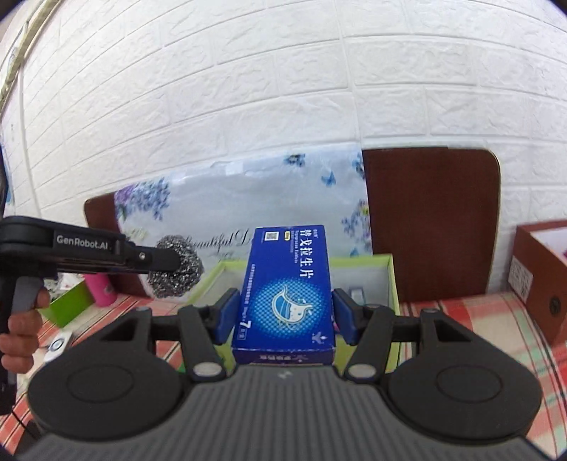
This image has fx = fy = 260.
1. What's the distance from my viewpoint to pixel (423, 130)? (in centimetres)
31.2 centimetres or so.
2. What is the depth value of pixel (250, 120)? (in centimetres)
Around 36.9 centimetres.
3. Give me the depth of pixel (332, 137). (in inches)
That's 13.8 inches.
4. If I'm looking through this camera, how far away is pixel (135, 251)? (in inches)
It's 5.7 inches away.
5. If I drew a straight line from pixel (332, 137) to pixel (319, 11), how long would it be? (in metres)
About 0.198 metres, straight-line.
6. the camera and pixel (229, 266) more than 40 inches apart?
No
